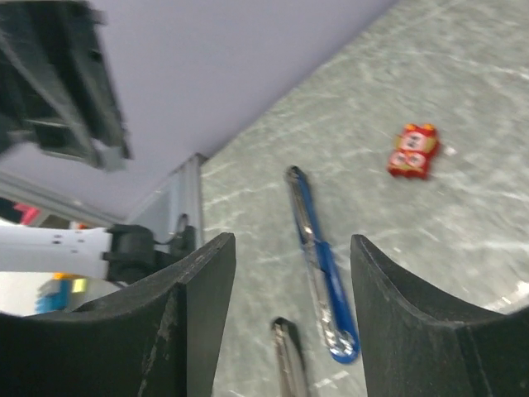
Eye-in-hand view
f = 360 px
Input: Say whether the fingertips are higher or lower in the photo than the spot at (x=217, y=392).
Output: higher
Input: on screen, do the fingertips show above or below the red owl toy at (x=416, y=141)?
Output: below
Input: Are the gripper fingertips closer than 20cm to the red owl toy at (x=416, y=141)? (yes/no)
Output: no
